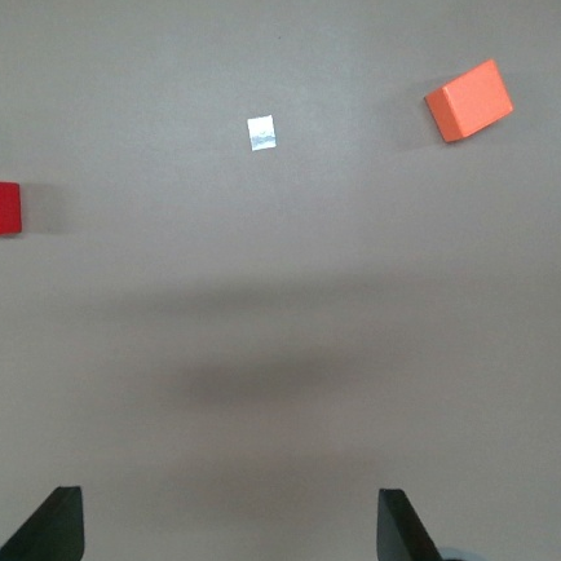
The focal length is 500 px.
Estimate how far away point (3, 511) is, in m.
0.59
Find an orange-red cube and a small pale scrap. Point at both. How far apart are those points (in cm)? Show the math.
Orange-red cube: pixel (469, 101), depth ≈ 44.0 cm
Small pale scrap: pixel (261, 133), depth ≈ 48.8 cm
Offset in the image plane ≈ 18.5 cm
Depth offset = 48.8 - 44.0 = 4.8 cm
Straight-line distance = √(offset in the image plane² + depth offset²) = √(18.5² + 4.8²) = 19.1 cm
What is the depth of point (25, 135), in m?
0.49
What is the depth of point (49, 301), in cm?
52.7
